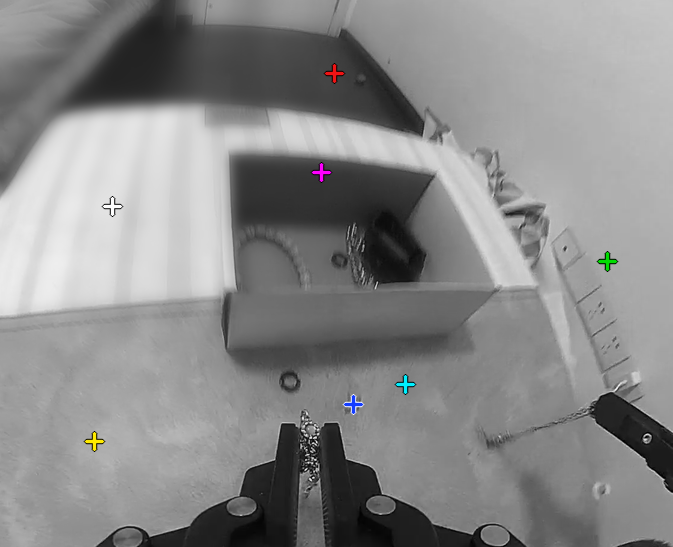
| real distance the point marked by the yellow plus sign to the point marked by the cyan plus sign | 21.3 centimeters. |
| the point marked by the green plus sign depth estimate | 68.3 centimeters. |
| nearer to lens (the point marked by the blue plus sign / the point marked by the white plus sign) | The point marked by the blue plus sign. |
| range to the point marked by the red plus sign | 166.6 centimeters. |
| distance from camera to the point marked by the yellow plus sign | 16.7 centimeters. |
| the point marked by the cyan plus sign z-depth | 25.3 centimeters. |
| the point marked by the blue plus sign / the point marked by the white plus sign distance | 25.5 centimeters. |
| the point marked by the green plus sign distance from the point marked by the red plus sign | 150.2 centimeters. |
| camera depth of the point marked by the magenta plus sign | 27.6 centimeters. |
